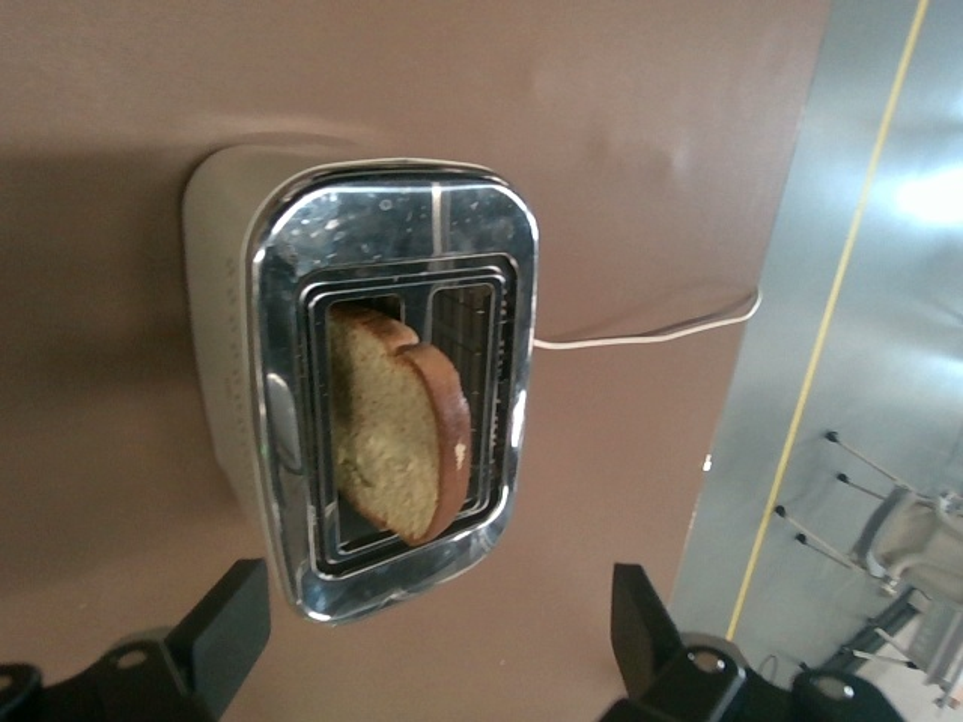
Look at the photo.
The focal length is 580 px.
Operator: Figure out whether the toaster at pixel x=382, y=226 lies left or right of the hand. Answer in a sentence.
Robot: For alignment with the toaster at pixel x=382, y=226, the direction of travel is left.
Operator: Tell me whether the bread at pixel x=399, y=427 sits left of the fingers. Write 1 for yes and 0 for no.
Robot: 1
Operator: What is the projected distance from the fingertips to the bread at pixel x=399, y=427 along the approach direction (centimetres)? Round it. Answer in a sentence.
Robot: Along the gripper's pointing direction, the bread at pixel x=399, y=427 lies ahead of the fingertips by 11 centimetres.
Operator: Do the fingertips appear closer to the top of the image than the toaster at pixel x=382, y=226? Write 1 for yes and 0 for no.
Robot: 0.
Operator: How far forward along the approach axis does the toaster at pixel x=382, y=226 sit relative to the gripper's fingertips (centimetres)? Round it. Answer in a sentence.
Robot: The forward offset of the toaster at pixel x=382, y=226 from the gripper's fingertips along the tool axis is 11 centimetres.
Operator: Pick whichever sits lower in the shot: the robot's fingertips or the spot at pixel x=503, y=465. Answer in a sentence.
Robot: In the shot, the robot's fingertips appear lower than the spot at pixel x=503, y=465.
